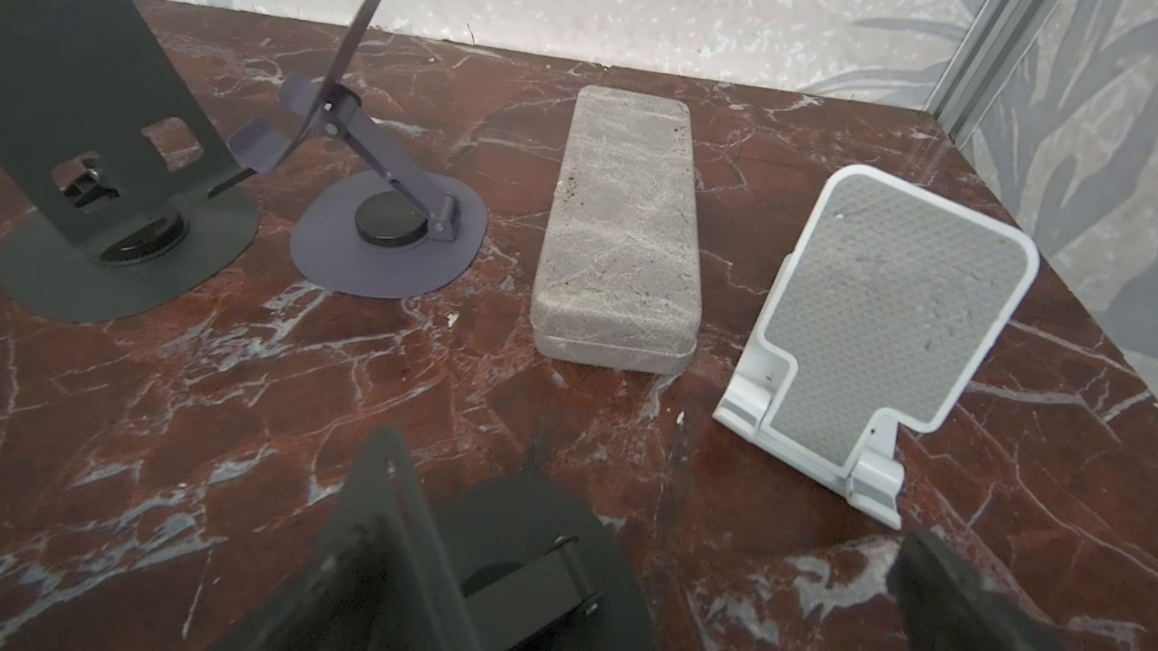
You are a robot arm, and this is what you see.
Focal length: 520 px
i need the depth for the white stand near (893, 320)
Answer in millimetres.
Roughly 172 millimetres
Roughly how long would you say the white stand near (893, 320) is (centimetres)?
Roughly 10.2 centimetres
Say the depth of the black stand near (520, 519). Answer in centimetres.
Roughly 17.1 centimetres
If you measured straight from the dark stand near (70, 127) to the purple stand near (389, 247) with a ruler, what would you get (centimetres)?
Roughly 10.6 centimetres
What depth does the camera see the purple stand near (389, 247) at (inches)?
Roughly 9.4 inches
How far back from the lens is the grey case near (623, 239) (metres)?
Roughly 0.219 metres
